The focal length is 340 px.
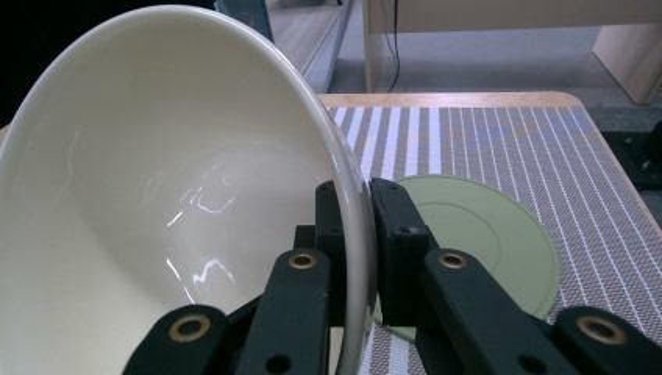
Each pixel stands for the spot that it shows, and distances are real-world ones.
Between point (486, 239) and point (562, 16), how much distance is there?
1445 mm

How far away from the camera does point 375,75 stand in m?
1.627

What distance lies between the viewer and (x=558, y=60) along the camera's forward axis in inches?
70.24

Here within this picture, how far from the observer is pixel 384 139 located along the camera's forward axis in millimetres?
375

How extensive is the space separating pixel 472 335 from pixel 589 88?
6.516 feet

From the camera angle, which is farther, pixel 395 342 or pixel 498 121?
pixel 498 121

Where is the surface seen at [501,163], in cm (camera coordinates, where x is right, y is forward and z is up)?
(16.5, 32.5, 2.3)

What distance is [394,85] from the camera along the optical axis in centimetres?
175.6

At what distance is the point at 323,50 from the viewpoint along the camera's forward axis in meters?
2.187

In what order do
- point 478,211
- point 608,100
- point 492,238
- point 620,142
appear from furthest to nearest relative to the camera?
point 608,100, point 620,142, point 478,211, point 492,238

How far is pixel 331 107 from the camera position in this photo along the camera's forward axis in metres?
0.444

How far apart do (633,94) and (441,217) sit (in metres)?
1.785

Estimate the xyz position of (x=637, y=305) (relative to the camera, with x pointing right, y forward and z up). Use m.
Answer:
(0.195, 0.214, -0.075)

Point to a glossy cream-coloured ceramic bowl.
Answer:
(170, 194)

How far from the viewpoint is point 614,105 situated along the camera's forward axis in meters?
1.460

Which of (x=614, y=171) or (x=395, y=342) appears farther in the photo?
(x=614, y=171)

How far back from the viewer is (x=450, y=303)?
2.29 inches

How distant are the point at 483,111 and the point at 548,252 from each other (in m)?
0.199
